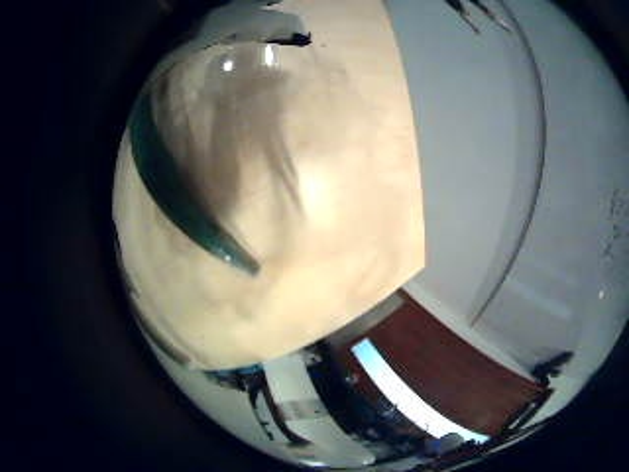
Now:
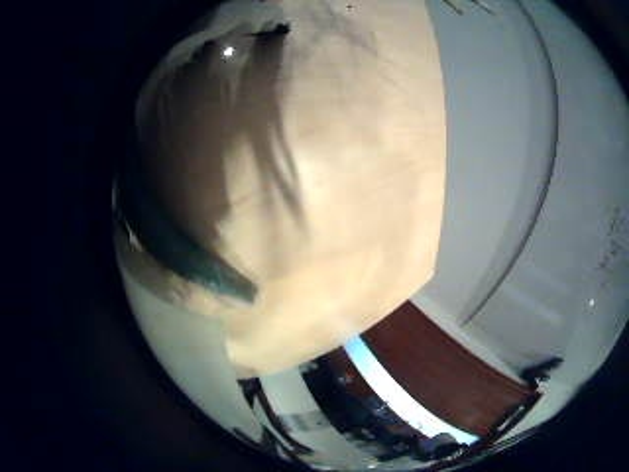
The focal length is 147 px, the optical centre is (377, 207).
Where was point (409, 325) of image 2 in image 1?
[416, 325]
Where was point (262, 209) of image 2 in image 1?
[267, 200]
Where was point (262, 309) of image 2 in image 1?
[268, 284]
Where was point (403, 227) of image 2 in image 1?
[385, 217]
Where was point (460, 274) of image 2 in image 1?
[464, 272]
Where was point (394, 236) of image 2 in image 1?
[377, 225]
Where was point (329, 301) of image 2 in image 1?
[324, 280]
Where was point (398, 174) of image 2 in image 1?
[374, 173]
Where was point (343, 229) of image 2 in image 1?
[331, 216]
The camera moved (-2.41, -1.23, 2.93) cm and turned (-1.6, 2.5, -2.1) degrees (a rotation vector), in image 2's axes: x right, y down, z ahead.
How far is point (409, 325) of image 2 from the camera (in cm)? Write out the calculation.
Match in image 1: (416, 325)
Lens distortion: too large to triangulate
Estimated depth ≈ 103.8 cm
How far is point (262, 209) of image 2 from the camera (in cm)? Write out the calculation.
Match in image 1: (267, 200)
Lens distortion: too large to triangulate
Estimated depth ≈ 6.6 cm
